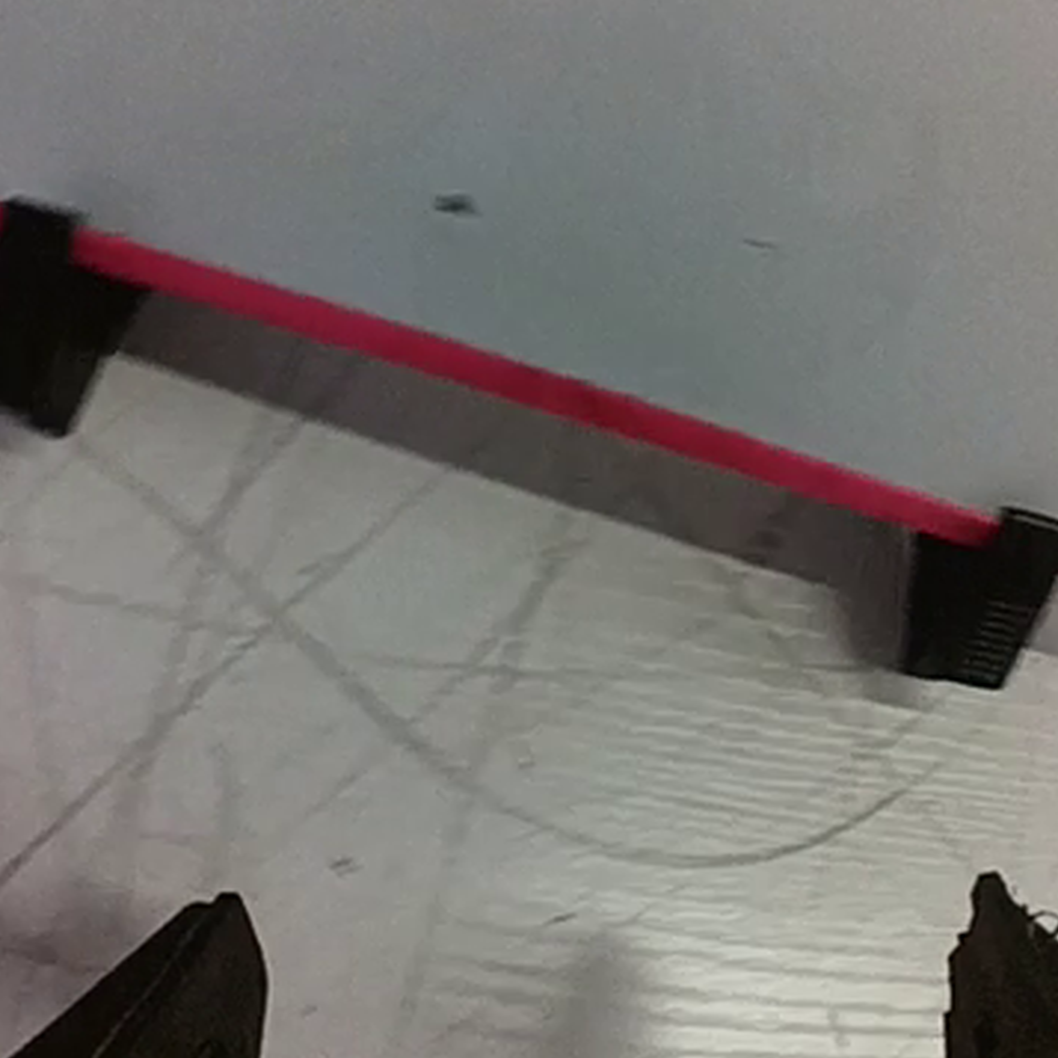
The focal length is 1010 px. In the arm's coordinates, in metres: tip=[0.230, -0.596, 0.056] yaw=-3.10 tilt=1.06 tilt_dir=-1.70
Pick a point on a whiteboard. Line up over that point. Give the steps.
Whiteboard: at (1056, 134)
Where the gripper would land: (523, 976)
Error right in the picture ≈ 0.051 m
Error up in the picture ≈ 0.097 m
Picture right, in the arm's axes = (cos(yaw), sin(yaw)) = (cos(-3.10), sin(-3.10)) = (-0.999, -0.042)
Picture up, in the arm's axes = (-sin(yaw), cos(yaw)) = (0.042, -0.999)
Move = error right × picture right + error up × picture up = 0.051 × (-0.999, -0.042) + 0.097 × (0.042, -0.999) = (-0.047, -0.099) m
New position = tip + move = (0.230, -0.596) + (-0.047, -0.099) = (0.183, -0.695) m
Length of the move = √((-0.047)² + (-0.099)²) = 0.110 m
Lined up already (within 0.02 m)? 0.110 ≥ 0.02, so no
